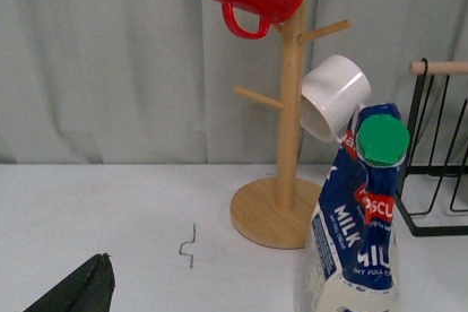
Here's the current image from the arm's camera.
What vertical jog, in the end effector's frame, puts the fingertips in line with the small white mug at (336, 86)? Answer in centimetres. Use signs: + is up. -9.2
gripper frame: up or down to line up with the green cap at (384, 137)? down
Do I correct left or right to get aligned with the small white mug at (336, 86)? right
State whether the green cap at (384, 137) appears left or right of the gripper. right
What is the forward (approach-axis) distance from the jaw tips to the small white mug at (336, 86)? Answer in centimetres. 35.9
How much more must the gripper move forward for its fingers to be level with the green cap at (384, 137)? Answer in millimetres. 160
